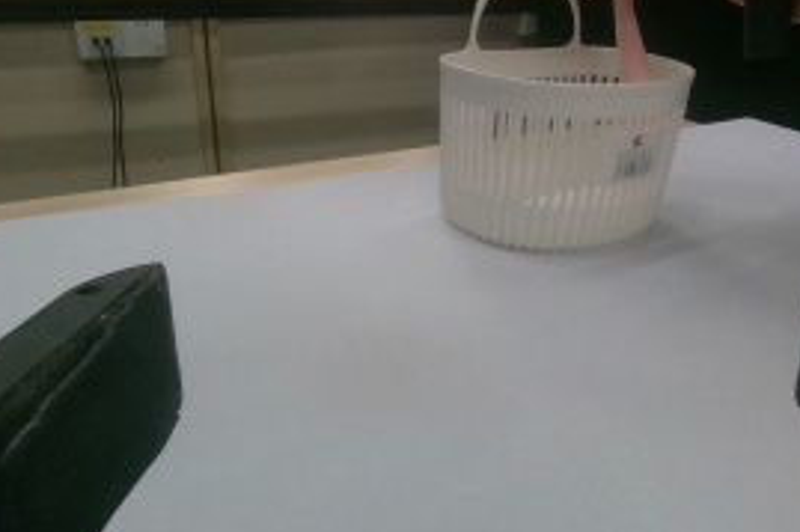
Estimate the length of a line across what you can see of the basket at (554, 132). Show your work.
Real size ≈ 14.2 cm
Edge pixels: (441, 82), (673, 144)
Apparent size = √((673 − 441)² + (144 − 82)²) = 240 px
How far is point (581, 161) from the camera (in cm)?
35.4
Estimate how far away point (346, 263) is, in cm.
36.3
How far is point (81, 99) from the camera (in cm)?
131.6
